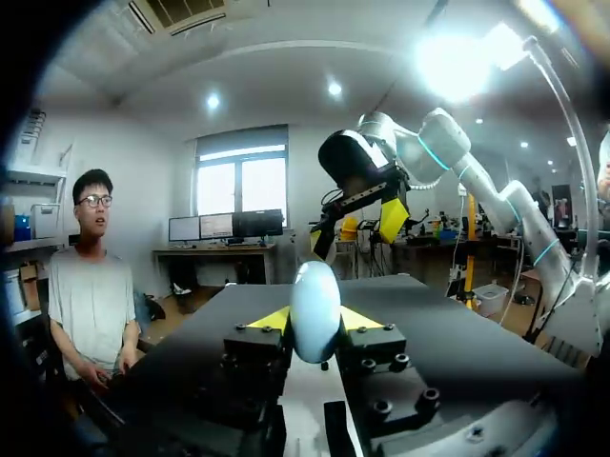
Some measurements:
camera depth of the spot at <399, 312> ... 41 cm
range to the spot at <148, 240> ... 199 cm
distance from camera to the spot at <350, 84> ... 193 cm
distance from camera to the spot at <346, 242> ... 236 cm
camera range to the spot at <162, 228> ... 230 cm
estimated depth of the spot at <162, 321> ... 158 cm
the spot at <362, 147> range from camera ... 23 cm
